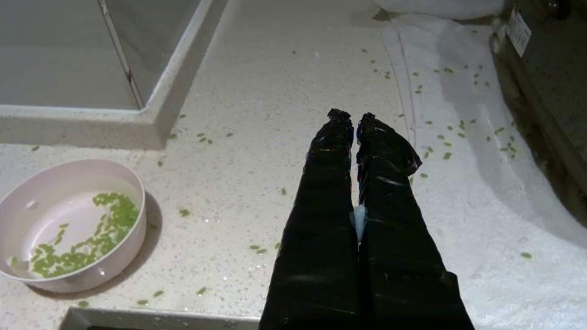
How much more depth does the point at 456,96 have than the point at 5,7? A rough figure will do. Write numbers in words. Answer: One hundred forty-two millimetres
